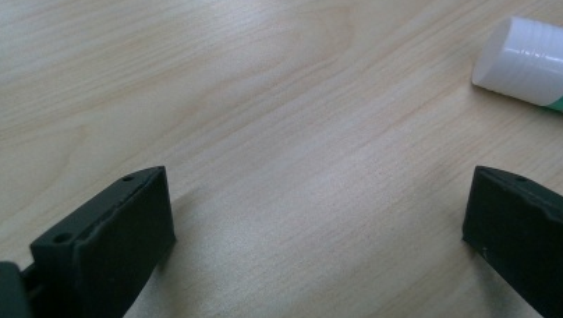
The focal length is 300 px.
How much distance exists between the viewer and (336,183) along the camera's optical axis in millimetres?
103

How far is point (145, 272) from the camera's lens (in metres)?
0.072

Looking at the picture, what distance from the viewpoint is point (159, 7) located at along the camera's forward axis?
0.143 metres

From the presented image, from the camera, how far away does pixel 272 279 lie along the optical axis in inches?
3.53

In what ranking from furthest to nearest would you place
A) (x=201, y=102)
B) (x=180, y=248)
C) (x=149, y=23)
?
(x=149, y=23), (x=201, y=102), (x=180, y=248)

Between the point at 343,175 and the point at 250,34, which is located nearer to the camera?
the point at 343,175

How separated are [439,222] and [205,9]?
0.135 metres

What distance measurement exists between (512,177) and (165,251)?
0.309 ft

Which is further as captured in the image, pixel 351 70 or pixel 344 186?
pixel 351 70

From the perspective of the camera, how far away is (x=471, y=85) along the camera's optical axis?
12.2 centimetres

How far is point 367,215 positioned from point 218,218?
48mm

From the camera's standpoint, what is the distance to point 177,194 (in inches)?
4.00

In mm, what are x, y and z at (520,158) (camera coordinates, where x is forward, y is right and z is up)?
(107, 87, 0)

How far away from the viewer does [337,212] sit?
9.9cm

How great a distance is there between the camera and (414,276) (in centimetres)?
9.0

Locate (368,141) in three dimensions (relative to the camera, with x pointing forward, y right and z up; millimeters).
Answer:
(110, 32, 6)

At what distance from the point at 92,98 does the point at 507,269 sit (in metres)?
0.147

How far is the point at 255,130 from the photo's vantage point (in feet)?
0.369

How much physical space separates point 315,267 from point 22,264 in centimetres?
8.8

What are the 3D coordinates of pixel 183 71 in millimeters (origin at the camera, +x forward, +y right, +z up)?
(125, -41, 36)

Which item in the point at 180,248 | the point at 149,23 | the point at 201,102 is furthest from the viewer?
the point at 149,23

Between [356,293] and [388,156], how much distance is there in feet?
0.157
